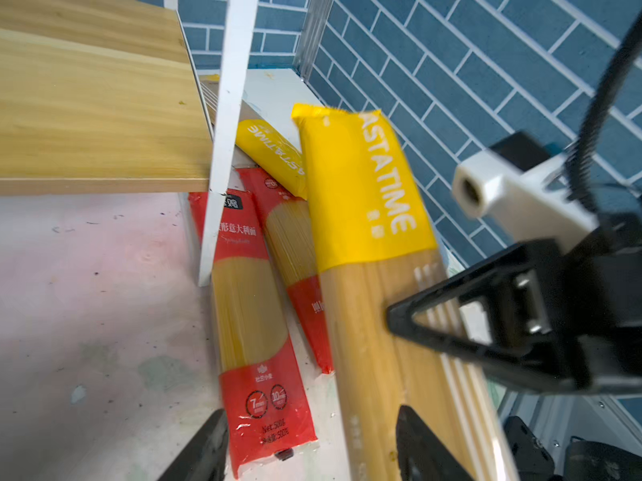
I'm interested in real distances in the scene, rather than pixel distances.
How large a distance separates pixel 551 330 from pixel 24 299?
38.4cm

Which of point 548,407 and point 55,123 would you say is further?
point 548,407

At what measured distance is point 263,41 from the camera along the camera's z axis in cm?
58.2

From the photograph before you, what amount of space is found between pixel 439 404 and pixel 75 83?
27.7cm

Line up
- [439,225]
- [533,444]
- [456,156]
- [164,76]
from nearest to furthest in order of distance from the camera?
[164,76]
[533,444]
[456,156]
[439,225]

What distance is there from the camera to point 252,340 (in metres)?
0.255

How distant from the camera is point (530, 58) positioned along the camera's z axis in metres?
0.407

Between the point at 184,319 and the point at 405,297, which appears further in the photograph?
the point at 184,319

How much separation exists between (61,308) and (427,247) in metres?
0.318

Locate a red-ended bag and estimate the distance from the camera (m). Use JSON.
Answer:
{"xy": [249, 317], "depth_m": 0.265}

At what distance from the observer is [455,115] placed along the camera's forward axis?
492 millimetres

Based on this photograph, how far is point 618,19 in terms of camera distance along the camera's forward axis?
348mm

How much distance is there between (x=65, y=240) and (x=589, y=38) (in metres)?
0.650

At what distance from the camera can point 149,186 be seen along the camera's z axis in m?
0.162

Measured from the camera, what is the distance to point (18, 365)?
0.679 feet

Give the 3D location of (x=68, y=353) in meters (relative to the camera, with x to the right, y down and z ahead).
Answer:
(-0.220, 0.092, 0.223)

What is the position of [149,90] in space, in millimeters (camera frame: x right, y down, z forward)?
(-122, -99, 193)

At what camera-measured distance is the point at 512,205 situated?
17.2 cm
